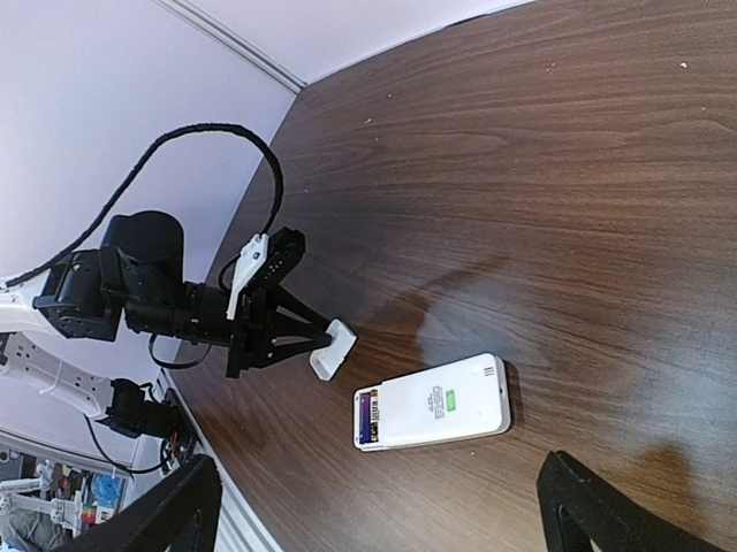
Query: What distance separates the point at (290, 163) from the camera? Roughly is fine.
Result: roughly 67 cm
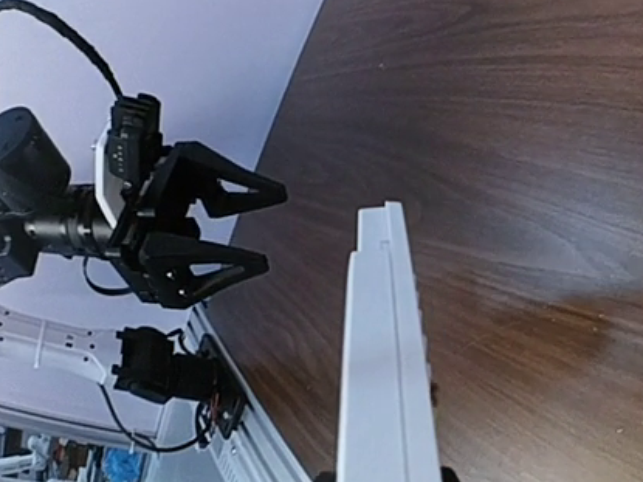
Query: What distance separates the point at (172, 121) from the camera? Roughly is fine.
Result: roughly 80 cm
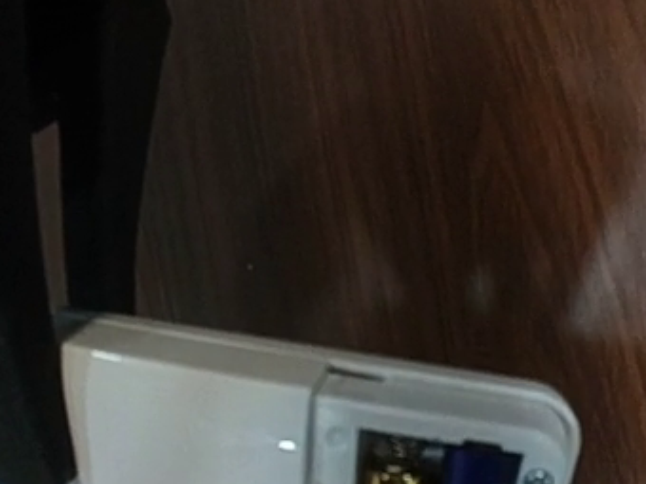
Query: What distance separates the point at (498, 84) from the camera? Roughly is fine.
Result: roughly 20 cm
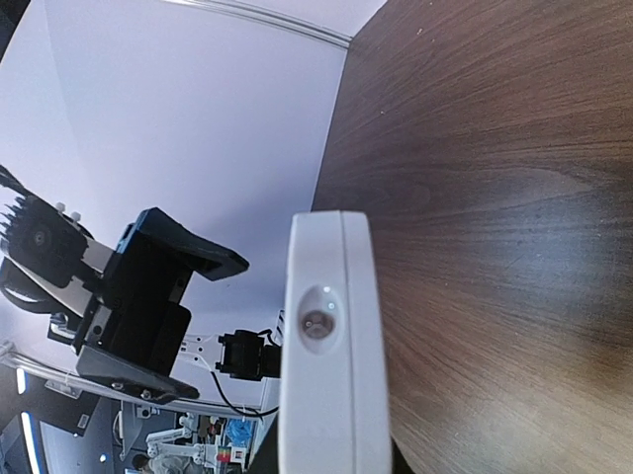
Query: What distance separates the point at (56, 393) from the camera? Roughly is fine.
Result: roughly 68 cm
